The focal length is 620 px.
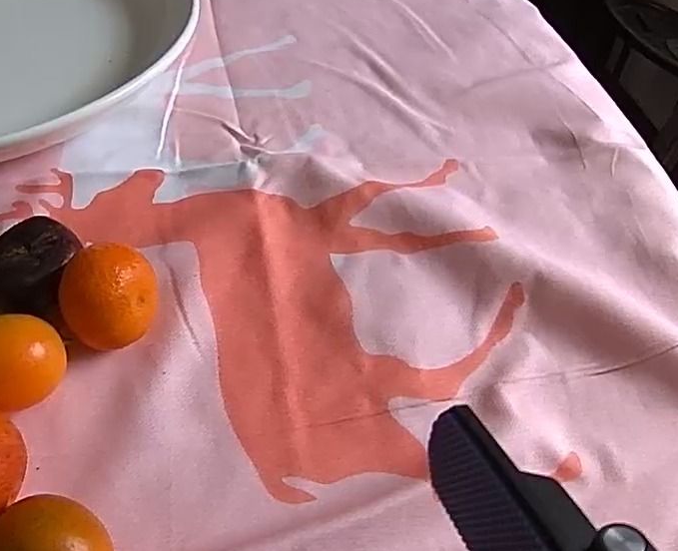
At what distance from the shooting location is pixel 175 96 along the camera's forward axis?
30.2cm

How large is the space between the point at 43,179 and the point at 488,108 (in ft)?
0.785

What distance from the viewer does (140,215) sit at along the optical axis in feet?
0.827

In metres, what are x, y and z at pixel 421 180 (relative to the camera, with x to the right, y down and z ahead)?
(0.041, -0.045, 0.292)

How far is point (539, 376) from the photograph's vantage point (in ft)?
0.768

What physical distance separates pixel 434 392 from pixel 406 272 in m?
0.054

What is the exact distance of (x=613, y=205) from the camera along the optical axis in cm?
29.7

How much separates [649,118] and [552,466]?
1.367m

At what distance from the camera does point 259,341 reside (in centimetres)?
22.6

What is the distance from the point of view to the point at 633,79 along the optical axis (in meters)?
1.317

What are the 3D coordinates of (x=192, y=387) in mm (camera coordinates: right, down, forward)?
(-50, 40, 209)

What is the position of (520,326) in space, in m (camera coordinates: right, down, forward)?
(0.076, 0.021, 0.247)

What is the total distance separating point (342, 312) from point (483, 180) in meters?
0.110

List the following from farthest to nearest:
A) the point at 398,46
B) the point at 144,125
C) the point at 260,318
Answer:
the point at 398,46 > the point at 144,125 > the point at 260,318

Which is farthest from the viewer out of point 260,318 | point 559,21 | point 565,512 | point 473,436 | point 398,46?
point 559,21

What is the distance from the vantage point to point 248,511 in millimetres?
185

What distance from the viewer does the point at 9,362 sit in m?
0.173

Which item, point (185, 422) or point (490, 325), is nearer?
point (185, 422)

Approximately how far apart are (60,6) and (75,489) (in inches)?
12.10

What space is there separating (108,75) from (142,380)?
7.12 inches

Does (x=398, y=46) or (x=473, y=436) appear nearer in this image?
(x=473, y=436)

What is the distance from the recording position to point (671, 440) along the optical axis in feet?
0.730

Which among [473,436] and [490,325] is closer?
[473,436]
